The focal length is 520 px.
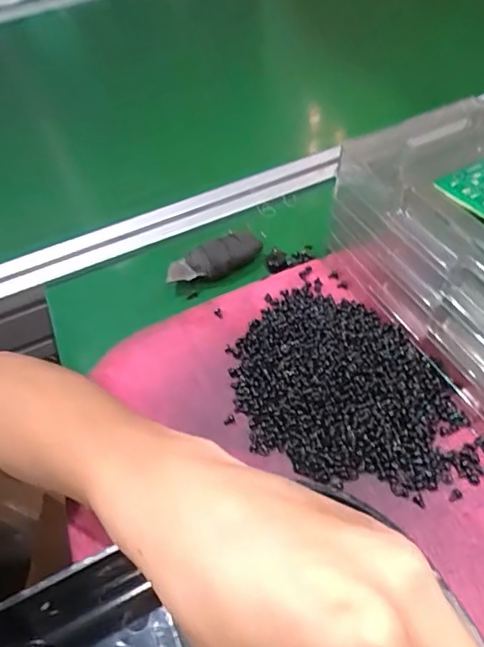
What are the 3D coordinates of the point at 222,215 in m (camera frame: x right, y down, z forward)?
(-0.016, -0.091, 0.438)

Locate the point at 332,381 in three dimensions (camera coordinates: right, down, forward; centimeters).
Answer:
(5.0, 3.2, 29.0)

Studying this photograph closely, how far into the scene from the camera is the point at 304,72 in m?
1.206

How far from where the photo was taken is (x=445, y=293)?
0.273 meters

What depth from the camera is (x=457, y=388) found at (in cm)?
29.8

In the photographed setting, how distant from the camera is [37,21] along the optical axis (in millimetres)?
656

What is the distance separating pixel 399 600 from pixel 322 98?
1331mm

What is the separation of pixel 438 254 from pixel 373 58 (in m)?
1.168

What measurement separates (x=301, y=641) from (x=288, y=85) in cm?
127.4

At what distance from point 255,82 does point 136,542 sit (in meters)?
1.159

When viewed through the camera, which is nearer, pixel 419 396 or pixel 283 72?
pixel 419 396

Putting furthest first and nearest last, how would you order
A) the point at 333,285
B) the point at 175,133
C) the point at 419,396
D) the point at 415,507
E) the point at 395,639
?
the point at 175,133 > the point at 333,285 > the point at 419,396 > the point at 415,507 > the point at 395,639

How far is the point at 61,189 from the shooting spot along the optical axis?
4.317 ft

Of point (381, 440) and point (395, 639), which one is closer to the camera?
point (395, 639)

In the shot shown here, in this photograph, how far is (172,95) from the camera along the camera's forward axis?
985 mm

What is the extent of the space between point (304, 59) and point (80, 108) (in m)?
0.521

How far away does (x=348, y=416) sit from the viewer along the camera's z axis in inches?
11.12

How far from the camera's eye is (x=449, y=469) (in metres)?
0.271

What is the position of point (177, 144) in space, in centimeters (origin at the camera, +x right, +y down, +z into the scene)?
(-14.4, -40.1, 116.7)

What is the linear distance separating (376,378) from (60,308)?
268mm

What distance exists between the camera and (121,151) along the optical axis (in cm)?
120.2

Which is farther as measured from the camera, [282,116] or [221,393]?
[282,116]

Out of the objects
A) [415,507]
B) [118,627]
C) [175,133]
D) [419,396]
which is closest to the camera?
[118,627]
